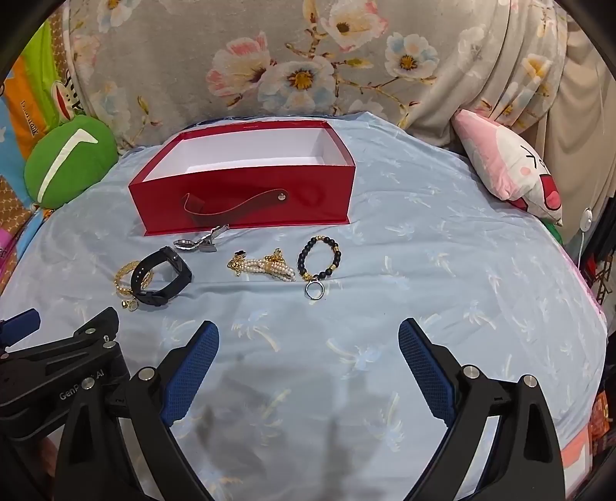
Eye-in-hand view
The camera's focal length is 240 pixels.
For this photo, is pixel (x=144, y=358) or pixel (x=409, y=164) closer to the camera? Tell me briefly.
Pixel (x=144, y=358) is nearer.
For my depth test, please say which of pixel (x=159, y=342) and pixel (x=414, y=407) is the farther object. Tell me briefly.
Pixel (x=159, y=342) is further away.
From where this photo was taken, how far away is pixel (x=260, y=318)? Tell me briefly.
Roughly 0.233 meters.
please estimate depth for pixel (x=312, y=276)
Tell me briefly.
Roughly 0.273 meters from the viewpoint.
